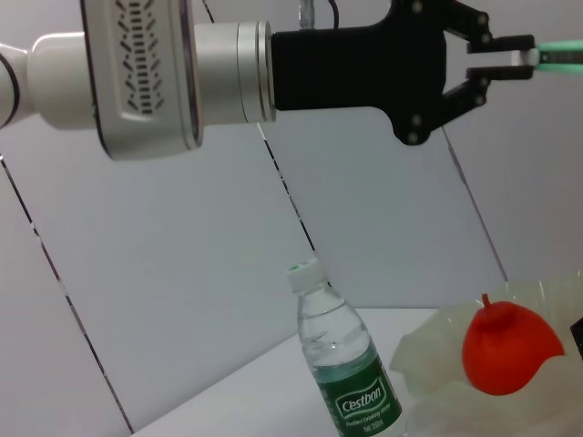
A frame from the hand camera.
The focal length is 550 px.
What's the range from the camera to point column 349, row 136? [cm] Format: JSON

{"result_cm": 79.8}

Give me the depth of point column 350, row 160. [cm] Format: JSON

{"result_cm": 81.8}

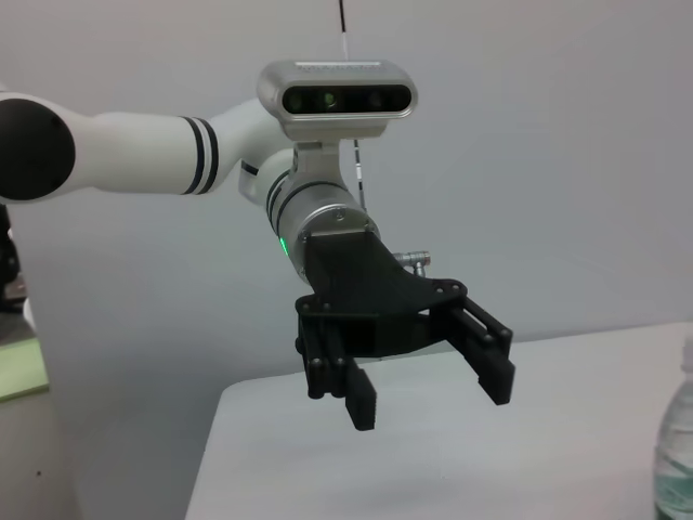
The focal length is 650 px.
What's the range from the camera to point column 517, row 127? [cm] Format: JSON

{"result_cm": 76.5}

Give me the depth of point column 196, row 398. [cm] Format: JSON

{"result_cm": 83.7}

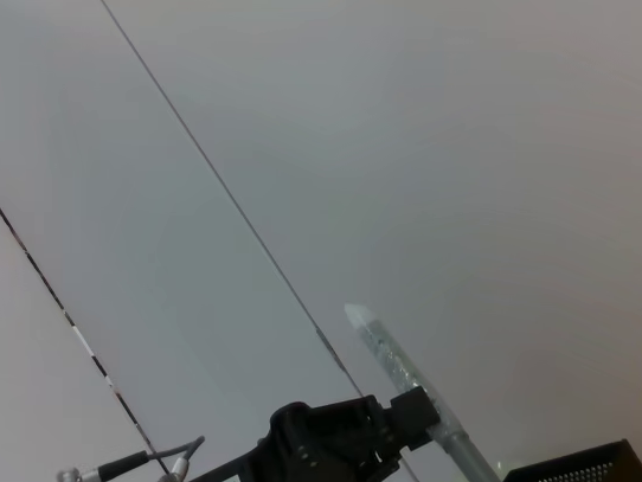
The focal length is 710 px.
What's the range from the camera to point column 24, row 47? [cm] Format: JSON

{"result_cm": 81.6}

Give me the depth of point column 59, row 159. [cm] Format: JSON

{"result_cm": 85.6}

